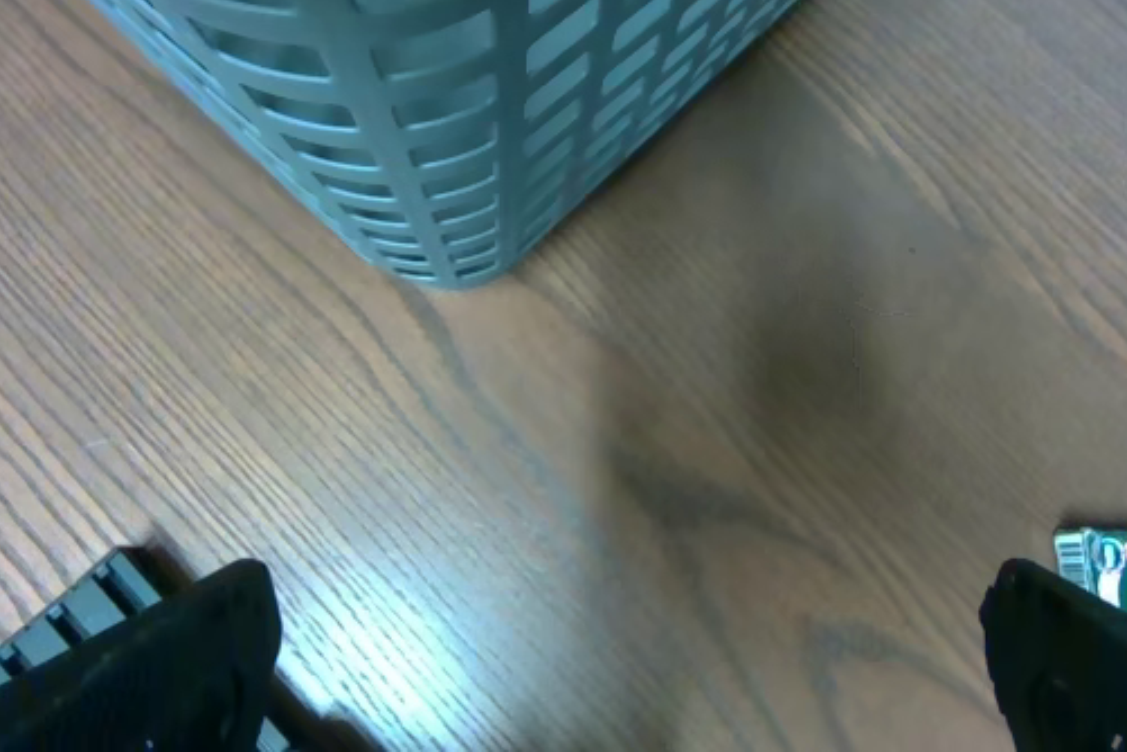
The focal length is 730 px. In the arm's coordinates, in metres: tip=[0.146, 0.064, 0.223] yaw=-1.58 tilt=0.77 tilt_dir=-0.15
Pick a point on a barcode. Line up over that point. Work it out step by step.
Barcode: at (1074, 539)
Spot straight below the gripper: (550, 587)
Gap right in the picture ≈ 0.241 m
Gap up in the picture ≈ 0.021 m
Picture right, in the arm's axes = (cos(yaw), sin(yaw)) = (cos(-1.58), sin(-1.58)) = (-0.009, -1.000)
Picture up, in the arm's axes = (-sin(yaw), cos(yaw)) = (1.000, -0.009)
Move = gap right * picture right + gap up * picture up = 0.241 * (-0.009, -1.000) + 0.021 * (1.000, -0.009) = (0.019, -0.241) m
New position = tip + move = (0.146, 0.064) + (0.019, -0.241) = (0.165, -0.177) m
Distance to move = sqrt(0.019^2 + (-0.241)^2) = 0.242 m
Lined up before the move (within 0.02 m)? 0.242 >= 0.02, so no
